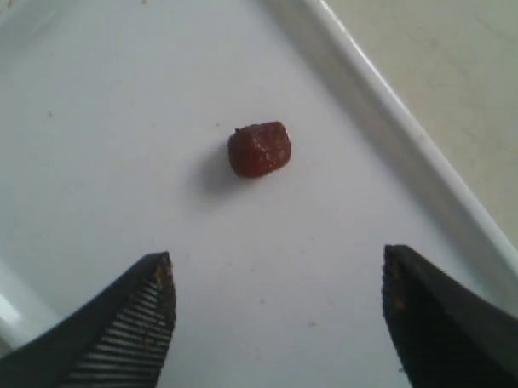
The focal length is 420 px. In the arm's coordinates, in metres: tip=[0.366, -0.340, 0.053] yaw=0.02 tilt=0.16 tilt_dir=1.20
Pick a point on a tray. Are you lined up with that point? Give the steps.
Tray: pixel (129, 80)
Spot straight below the gripper: (265, 209)
Offset right in the picture ≈ -0.056 m
Offset up in the picture ≈ 0.056 m
Picture right, in the arm's axes = (cos(yaw), sin(yaw)) = (cos(0.02), sin(0.02)) = (1.000, 0.020)
Picture up, in the arm's axes = (-sin(yaw), cos(yaw)) = (-0.020, 1.000)
Move = offset right × picture right + offset up × picture up = -0.056 × (1.000, 0.020) + 0.056 × (-0.020, 1.000) = (-0.057, 0.055) m
Goal = tip + move = (0.366, -0.340) + (-0.057, 0.055) = (0.309, -0.285) m
Distance to move = √((-0.057)² + 0.055²) = 0.079 m
Lined up (within 0.02 m)? 0.079 ≥ 0.02, so no
